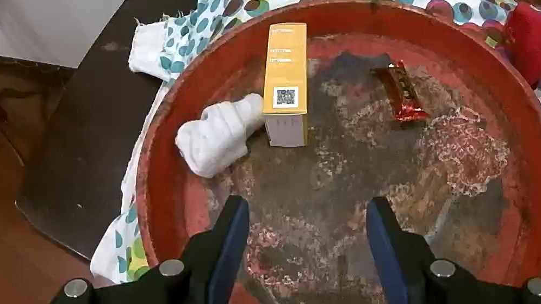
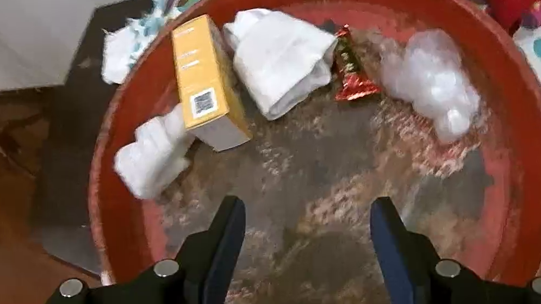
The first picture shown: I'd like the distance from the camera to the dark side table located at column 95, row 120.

45.4 centimeters

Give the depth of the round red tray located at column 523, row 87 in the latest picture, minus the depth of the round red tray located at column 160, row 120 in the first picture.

-5.0 centimeters

